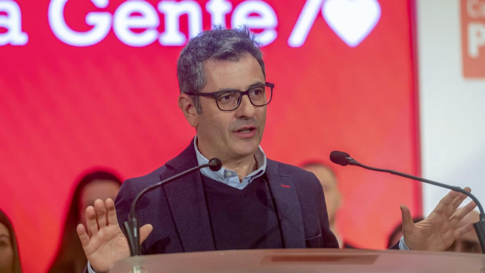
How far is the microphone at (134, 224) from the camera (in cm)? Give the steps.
Edge pixels: (218, 158), (130, 253)
True size across the view ≈ 21.3 cm
Size in pixels = √((218 − 130)² + (253 − 158)²) = 129 px
Focal length ≈ 2460 px
Distance from the camera = focal length × true size / size in pixels = 2460 × 21.3 / 129 = 406.2 cm
